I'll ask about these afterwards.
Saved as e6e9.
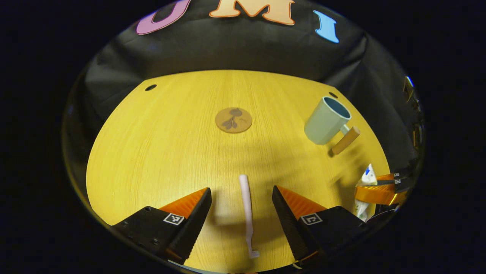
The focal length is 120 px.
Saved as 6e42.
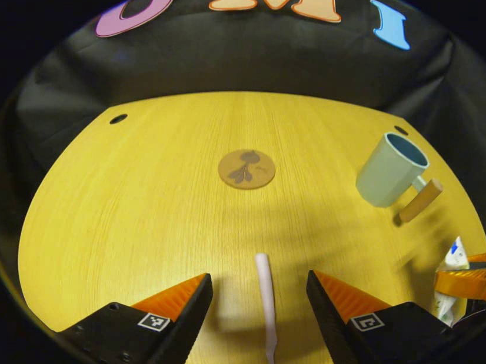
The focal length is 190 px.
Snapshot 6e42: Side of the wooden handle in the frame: right.
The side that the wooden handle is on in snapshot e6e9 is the right.
